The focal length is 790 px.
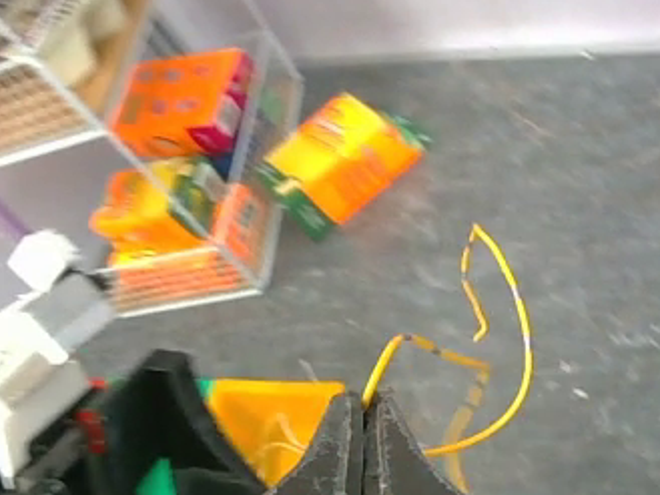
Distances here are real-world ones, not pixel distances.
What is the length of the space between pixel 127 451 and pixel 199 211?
453 mm

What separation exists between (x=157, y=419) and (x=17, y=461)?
0.080m

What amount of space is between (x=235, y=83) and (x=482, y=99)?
251mm

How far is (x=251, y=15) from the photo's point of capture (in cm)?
95.7

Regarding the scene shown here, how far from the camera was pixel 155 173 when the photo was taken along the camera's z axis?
80.1 cm

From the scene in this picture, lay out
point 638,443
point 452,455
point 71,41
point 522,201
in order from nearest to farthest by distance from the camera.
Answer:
point 638,443 < point 452,455 < point 71,41 < point 522,201

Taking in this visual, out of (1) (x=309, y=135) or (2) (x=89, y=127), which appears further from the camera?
(1) (x=309, y=135)

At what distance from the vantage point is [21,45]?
589 millimetres

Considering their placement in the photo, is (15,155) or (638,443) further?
(15,155)

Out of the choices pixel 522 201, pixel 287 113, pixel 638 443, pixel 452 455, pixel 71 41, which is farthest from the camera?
pixel 287 113

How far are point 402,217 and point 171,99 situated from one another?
27.6 cm

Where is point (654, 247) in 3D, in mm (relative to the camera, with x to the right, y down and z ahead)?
(258, 0, 611)

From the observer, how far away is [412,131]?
0.800m

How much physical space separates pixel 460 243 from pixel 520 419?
0.183m

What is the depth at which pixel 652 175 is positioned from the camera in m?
0.651

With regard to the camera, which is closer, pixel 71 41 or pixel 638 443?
pixel 638 443

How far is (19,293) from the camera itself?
37.42 inches

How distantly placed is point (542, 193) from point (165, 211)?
351mm

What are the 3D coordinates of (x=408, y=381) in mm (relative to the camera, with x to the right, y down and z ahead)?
(66, 113, 647)

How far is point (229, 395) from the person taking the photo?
62.4 centimetres

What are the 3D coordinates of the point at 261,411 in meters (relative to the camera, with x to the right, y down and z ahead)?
(-0.055, 0.134, 0.633)

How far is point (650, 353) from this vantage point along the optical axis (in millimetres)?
562

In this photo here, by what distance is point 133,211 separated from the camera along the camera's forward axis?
2.570ft
